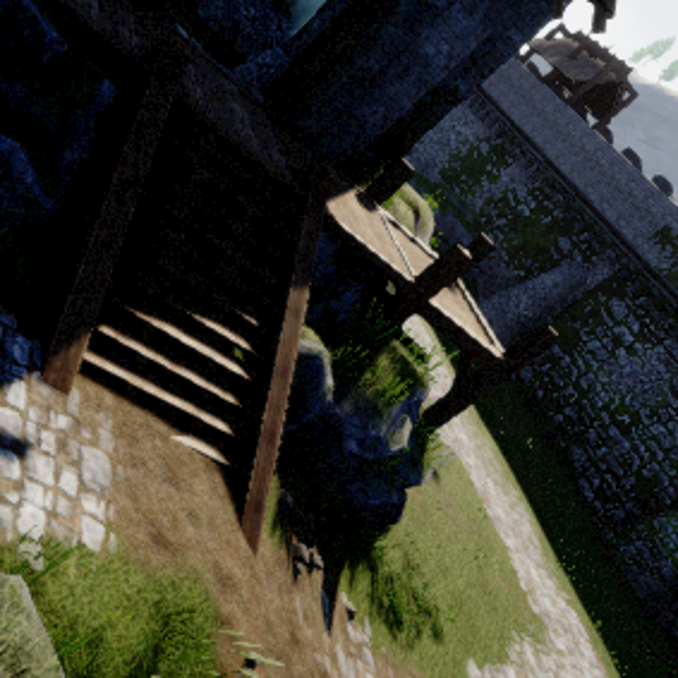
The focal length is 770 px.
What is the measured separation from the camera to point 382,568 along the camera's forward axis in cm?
1490

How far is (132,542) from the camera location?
7.35 meters

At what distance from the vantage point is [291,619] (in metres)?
9.80

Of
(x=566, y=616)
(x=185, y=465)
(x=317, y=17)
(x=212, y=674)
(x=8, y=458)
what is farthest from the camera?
(x=566, y=616)

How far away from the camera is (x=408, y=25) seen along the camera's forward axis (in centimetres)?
1293

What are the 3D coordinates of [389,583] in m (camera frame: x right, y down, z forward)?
(0.84, 4.48, 14.82)

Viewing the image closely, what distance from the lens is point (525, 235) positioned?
41699mm

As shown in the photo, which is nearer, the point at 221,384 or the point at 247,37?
the point at 221,384

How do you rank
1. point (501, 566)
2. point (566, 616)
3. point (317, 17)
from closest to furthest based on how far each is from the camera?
point (317, 17), point (501, 566), point (566, 616)

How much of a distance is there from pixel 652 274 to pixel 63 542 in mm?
33397

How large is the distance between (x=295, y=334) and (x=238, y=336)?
902 mm

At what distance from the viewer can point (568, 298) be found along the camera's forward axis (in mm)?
38244

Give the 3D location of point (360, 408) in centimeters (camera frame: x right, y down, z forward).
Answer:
(26, 100, 1170)

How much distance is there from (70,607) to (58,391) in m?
2.29

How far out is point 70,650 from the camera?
5.76 meters

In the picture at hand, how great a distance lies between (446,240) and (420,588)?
84.8 feet

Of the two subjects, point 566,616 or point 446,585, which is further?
point 566,616

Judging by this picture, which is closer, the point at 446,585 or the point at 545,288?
the point at 446,585

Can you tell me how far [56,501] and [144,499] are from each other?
125 cm

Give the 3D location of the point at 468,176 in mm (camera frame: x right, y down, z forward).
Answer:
(7519, -9890, 46643)

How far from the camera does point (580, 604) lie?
75.7 feet

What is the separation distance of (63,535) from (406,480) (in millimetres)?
8837

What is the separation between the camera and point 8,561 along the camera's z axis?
19.3ft
